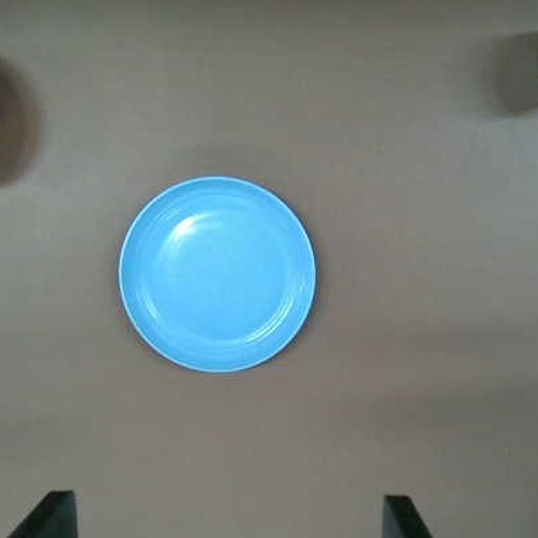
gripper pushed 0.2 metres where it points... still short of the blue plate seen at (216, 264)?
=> yes
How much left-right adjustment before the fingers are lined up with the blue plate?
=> left: 0.041 metres
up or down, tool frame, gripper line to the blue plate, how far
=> up: 0.070 metres
